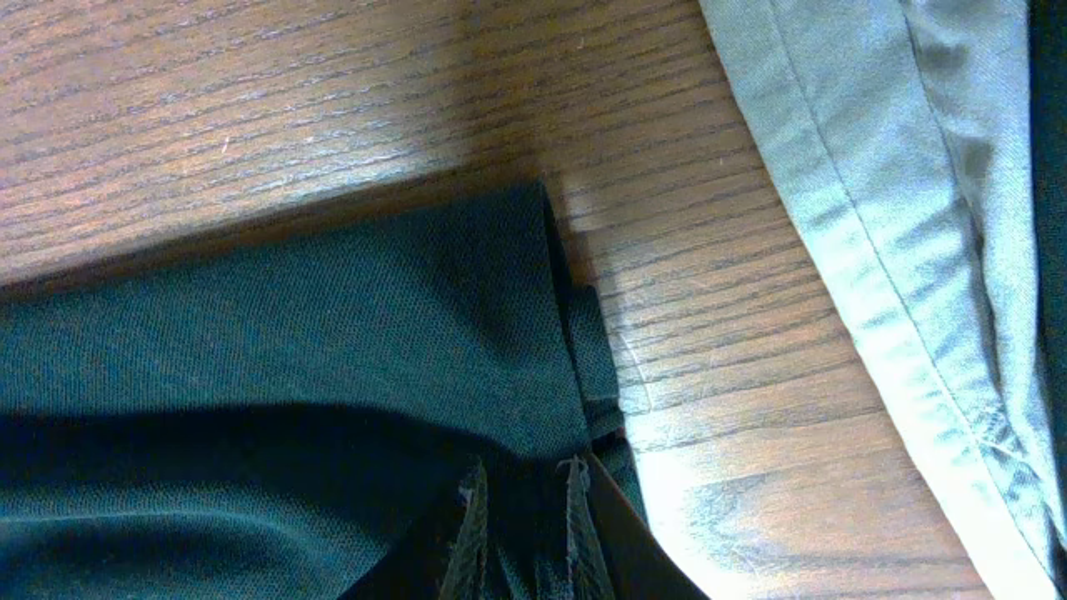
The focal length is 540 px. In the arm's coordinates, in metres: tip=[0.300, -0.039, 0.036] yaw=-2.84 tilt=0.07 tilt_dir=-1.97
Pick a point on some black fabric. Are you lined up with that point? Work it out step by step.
Black fabric: at (260, 399)
Where the gripper would land: (521, 390)
Error right in the image: about -0.065 m
Error up in the image: about -0.008 m
Image right, in the arm's axes = (cos(yaw), sin(yaw)) = (cos(-2.84), sin(-2.84)) = (-0.955, -0.297)
Image up, in the arm's axes = (-sin(yaw), cos(yaw)) = (0.297, -0.955)
Move = error right * image right + error up * image up = -0.065 * (-0.955, -0.297) + (-0.008) * (0.297, -0.955) = (0.060, 0.027) m
Goal = tip + move = (0.300, -0.039) + (0.060, 0.027) = (0.360, -0.012) m
Length of the move = sqrt(0.060^2 + 0.027^2) = 0.066 m
Lined up (within 0.02 m)? 0.066 >= 0.02, so no
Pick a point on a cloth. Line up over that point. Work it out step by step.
Cloth: at (879, 84)
Where the gripper would land: (521, 390)
Error right in the image: about 0.074 m
Error up in the image: about 0.068 m
Image right, in the arm's axes = (cos(yaw), sin(yaw)) = (cos(-2.84), sin(-2.84)) = (-0.955, -0.297)
Image up, in the arm's axes = (-sin(yaw), cos(yaw)) = (0.297, -0.955)
Move = error right * image right + error up * image up = 0.074 * (-0.955, -0.297) + 0.068 * (0.297, -0.955) = (-0.050, -0.087) m
Goal = tip + move = (0.300, -0.039) + (-0.050, -0.087) = (0.250, -0.126) m
Length of the move = sqrt((-0.050)^2 + (-0.087)^2) = 0.100 m
Lined up before moving (within 0.02 m)? 0.100 >= 0.02, so no
